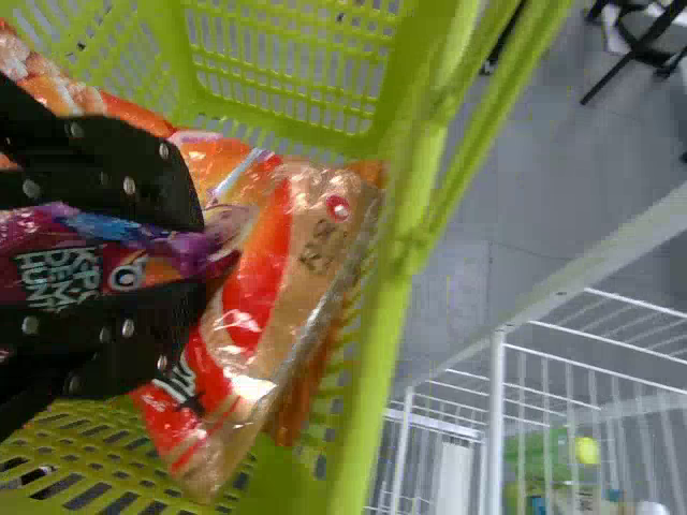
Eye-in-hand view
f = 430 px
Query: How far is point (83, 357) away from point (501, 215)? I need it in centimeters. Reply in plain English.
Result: As the crow flies, point (83, 357) to point (501, 215) is 137.8 cm.
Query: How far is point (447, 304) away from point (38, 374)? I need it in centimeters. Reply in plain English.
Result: As the crow flies, point (447, 304) to point (38, 374) is 114.6 cm.
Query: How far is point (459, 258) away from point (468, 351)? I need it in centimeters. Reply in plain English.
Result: As the crow flies, point (459, 258) to point (468, 351) is 84.5 cm.
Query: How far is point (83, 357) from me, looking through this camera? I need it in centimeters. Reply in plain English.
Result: Looking through the camera, point (83, 357) is about 11.8 cm away.
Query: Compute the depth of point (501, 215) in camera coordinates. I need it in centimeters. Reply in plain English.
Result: The range from the camera to point (501, 215) is 136.2 cm.
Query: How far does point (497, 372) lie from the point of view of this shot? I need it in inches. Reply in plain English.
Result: The estimated depth of point (497, 372) from the camera is 15.0 in.
